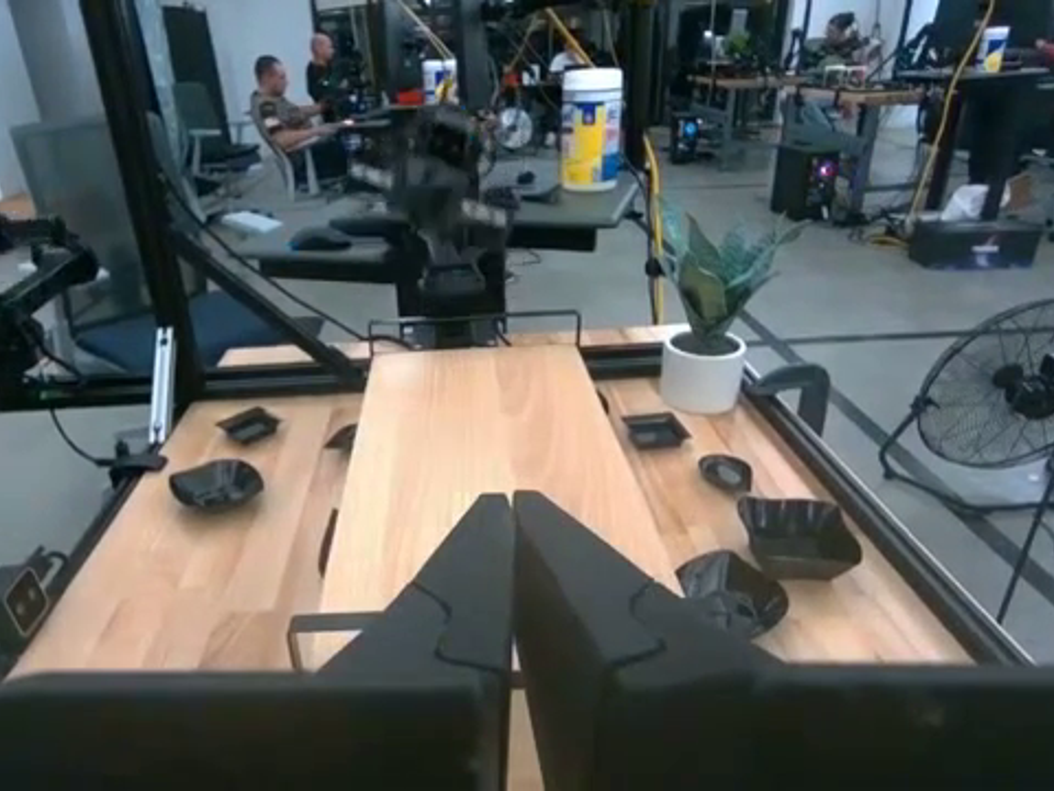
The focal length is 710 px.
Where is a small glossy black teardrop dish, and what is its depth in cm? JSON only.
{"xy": [738, 596], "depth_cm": 55.3}
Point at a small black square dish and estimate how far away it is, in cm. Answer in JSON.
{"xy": [806, 548], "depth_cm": 58.3}
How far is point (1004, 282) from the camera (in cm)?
364.4
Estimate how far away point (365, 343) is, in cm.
105.3
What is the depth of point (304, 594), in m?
0.607
